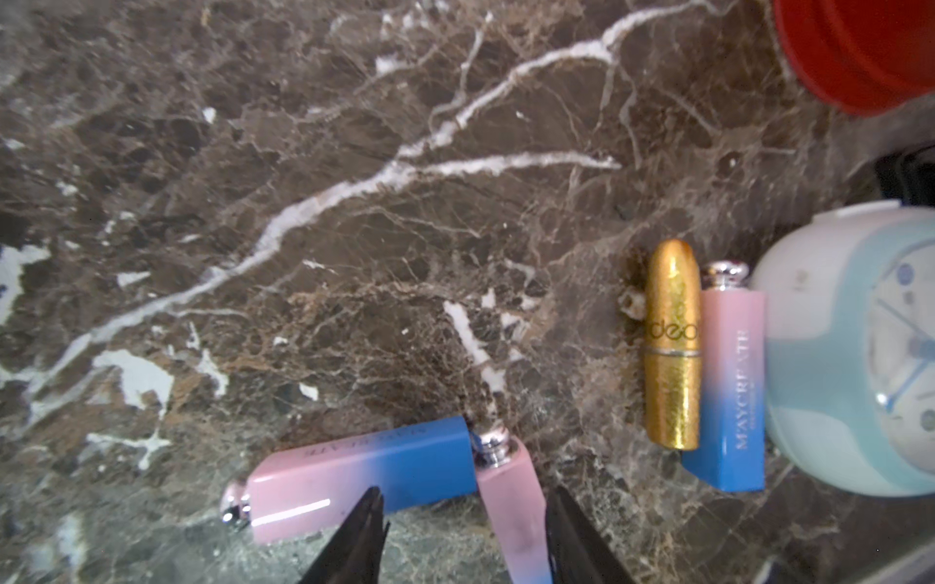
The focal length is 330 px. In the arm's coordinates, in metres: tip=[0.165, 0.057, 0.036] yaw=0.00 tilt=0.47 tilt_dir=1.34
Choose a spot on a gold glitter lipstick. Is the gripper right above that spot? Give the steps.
Gold glitter lipstick: pixel (673, 286)
Spot straight below the gripper: (462, 458)
Offset right in the image ≈ 0.081 m
Offset up in the image ≈ 0.053 m
Image right, in the arm's axes = (cos(yaw), sin(yaw)) = (cos(0.00), sin(0.00)) = (1.000, 0.000)
Image up, in the arm's axes = (-sin(yaw), cos(yaw)) = (0.000, 1.000)
Move = offset right × image right + offset up × image up = 0.081 × (1.000, 0.000) + 0.053 × (0.000, 1.000) = (0.081, 0.053) m
Target = tip + move = (0.165, 0.057) + (0.081, 0.053) = (0.246, 0.110) m
Length of the move = √(0.081² + 0.053²) = 0.097 m
Lined up (within 0.02 m)? 0.097 ≥ 0.02, so no
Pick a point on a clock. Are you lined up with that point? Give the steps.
Clock: pixel (845, 276)
Spot straight below the gripper: (462, 458)
Offset right in the image ≈ 0.131 m
Offset up in the image ≈ 0.056 m
Image right, in the arm's axes = (cos(yaw), sin(yaw)) = (cos(0.00), sin(0.00)) = (1.000, 0.000)
Image up, in the arm's axes = (-sin(yaw), cos(yaw)) = (0.000, 1.000)
Move = offset right × image right + offset up × image up = 0.131 × (1.000, 0.000) + 0.056 × (0.000, 1.000) = (0.131, 0.056) m
Target = tip + move = (0.165, 0.057) + (0.131, 0.056) = (0.296, 0.113) m
Length of the move = √(0.131² + 0.056²) = 0.142 m
Lined up (within 0.02 m)? 0.142 ≥ 0.02, so no
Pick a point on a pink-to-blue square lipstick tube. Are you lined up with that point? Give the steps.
Pink-to-blue square lipstick tube: pixel (725, 461)
Spot straight below the gripper: (462, 458)
Offset right in the image ≈ 0.099 m
Offset up in the image ≈ -0.008 m
Image right, in the arm's axes = (cos(yaw), sin(yaw)) = (cos(0.00), sin(0.00)) = (1.000, 0.000)
Image up, in the arm's axes = (-sin(yaw), cos(yaw)) = (0.000, 1.000)
Move = offset right × image right + offset up × image up = 0.099 × (1.000, 0.000) + (-0.008) × (0.000, 1.000) = (0.099, -0.008) m
Target = tip + move = (0.165, 0.057) + (0.099, -0.008) = (0.264, 0.049) m
Length of the move = √(0.099² + (-0.008)²) = 0.099 m
Lined up (within 0.02 m)? 0.099 ≥ 0.02, so no
